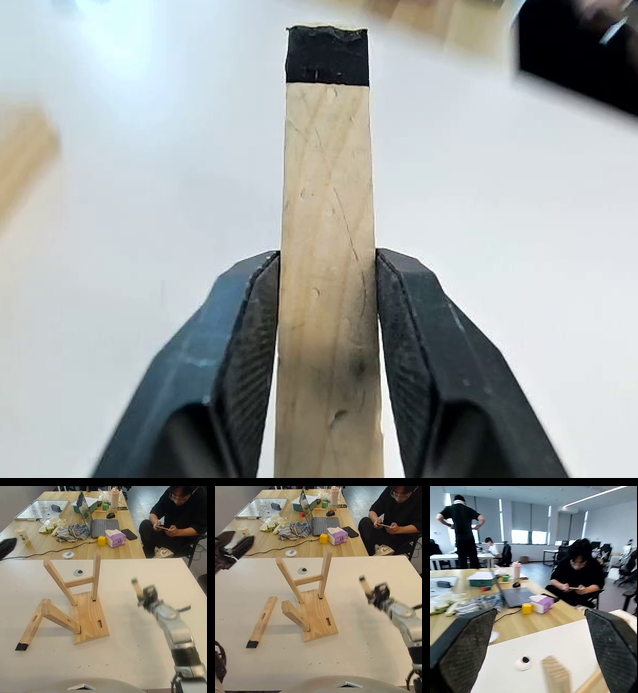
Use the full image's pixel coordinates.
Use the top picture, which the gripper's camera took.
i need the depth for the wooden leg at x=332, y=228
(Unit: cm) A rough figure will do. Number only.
10
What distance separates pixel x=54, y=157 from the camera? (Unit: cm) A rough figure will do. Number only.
23
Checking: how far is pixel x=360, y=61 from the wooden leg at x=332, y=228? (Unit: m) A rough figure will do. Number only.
0.06
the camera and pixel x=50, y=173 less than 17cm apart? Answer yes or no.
no
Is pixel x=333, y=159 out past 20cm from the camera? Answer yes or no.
no
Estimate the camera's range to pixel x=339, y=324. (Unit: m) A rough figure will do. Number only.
0.09
